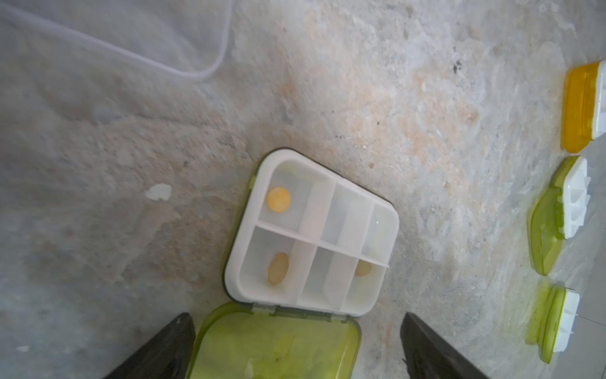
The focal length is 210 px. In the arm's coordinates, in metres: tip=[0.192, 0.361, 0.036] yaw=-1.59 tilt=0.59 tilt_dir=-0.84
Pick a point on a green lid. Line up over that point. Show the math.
Green lid: pixel (275, 345)
Spot straight below the gripper: (279, 301)
Error right in the image: about 0.001 m
Error up in the image: about -0.027 m
Image right, in the arm's axes = (cos(yaw), sin(yaw)) = (cos(-1.59), sin(-1.59)) = (-0.019, -1.000)
Image up, in the arm's axes = (-sin(yaw), cos(yaw)) = (1.000, -0.019)
Move = error right * image right + error up * image up = 0.001 * (-0.019, -1.000) + (-0.027) * (1.000, -0.019) = (-0.027, 0.000) m
Target = tip + move = (0.192, 0.361) + (-0.027, 0.000) = (0.165, 0.361) m
Distance to move = sqrt((-0.027)^2 + 0.000^2) = 0.027 m
Already lined up (within 0.02 m)? 0.027 >= 0.02, so no
